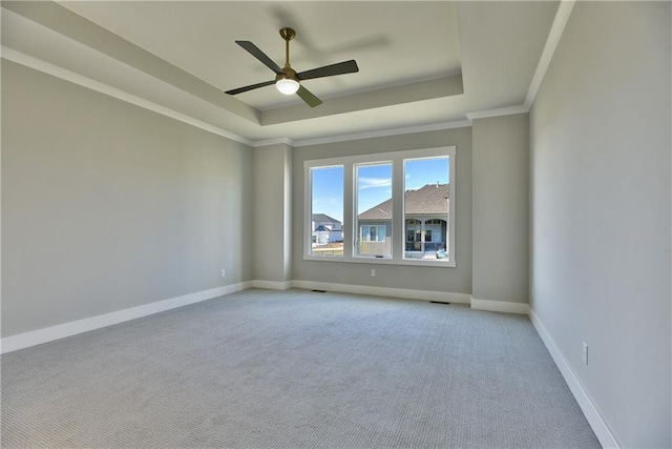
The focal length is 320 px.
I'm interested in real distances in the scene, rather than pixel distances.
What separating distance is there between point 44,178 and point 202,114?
2.04 metres

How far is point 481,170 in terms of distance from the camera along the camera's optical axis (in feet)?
14.8

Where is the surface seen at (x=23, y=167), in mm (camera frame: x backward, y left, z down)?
(-3039, 2944, -534)

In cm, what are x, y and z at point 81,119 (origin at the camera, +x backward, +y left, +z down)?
(-349, 276, -114)

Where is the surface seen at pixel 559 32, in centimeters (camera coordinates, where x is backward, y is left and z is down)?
(-256, -177, -153)

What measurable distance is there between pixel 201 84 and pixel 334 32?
1969mm

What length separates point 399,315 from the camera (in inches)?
163

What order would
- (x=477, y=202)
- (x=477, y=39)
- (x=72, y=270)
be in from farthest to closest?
(x=477, y=202) → (x=72, y=270) → (x=477, y=39)

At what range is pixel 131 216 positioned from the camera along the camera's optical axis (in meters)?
4.02

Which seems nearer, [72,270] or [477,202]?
[72,270]

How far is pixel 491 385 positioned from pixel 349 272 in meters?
3.46

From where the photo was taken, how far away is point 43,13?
2.56m

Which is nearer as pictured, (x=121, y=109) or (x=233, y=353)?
(x=233, y=353)

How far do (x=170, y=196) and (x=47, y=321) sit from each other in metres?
1.97

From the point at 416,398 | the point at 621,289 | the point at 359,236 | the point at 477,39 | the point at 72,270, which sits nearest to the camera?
the point at 621,289

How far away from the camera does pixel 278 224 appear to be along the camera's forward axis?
5.94 m

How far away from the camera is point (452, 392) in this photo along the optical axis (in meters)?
2.23

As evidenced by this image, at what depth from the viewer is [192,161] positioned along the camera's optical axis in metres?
4.87

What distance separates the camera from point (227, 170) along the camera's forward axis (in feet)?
18.2

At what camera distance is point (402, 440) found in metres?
1.74

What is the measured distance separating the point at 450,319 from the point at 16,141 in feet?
16.1

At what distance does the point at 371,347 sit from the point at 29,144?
379 centimetres

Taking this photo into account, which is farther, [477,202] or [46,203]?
[477,202]
